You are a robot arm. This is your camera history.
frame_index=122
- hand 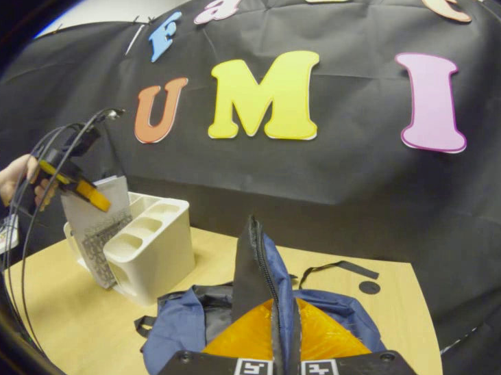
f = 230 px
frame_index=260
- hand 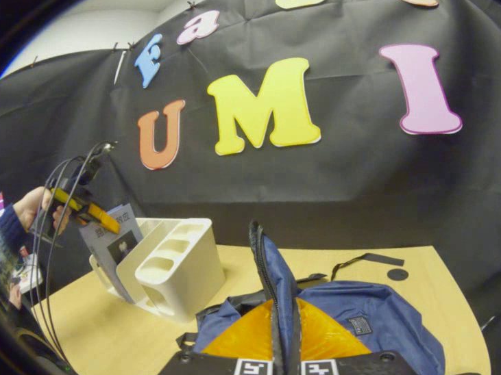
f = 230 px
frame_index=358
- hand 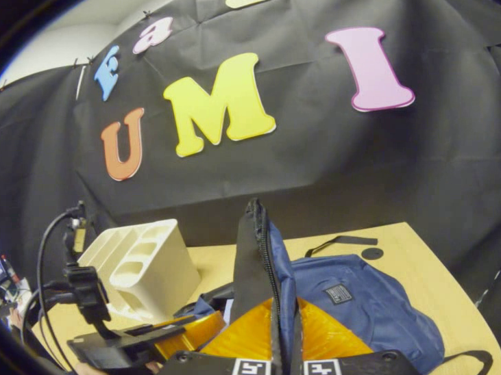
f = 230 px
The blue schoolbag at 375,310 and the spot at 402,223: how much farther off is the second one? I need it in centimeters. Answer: 30.7 cm
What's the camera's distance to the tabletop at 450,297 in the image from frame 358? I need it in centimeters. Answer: 22.9 cm
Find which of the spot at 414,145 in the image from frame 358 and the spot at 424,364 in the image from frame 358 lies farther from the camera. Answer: The spot at 414,145 in the image from frame 358
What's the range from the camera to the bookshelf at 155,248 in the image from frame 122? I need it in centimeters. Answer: 40.4 cm
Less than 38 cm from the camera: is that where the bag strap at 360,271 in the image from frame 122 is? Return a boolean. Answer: False
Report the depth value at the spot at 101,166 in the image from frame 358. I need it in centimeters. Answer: 91.0 cm
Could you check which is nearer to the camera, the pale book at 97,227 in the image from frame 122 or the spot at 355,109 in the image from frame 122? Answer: The pale book at 97,227 in the image from frame 122
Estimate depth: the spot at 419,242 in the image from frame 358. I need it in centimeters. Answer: 44.1 cm
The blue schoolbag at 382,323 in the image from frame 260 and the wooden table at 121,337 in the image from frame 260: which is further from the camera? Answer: The wooden table
